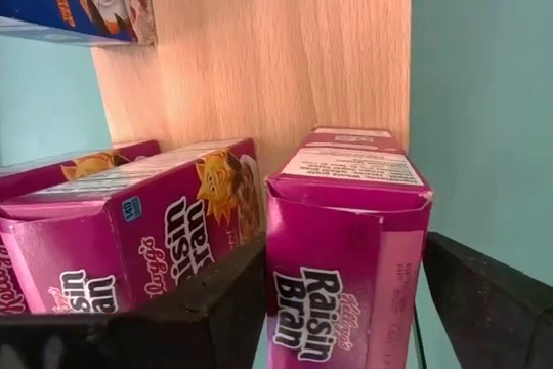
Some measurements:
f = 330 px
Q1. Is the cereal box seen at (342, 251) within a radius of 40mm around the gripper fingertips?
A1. Yep.

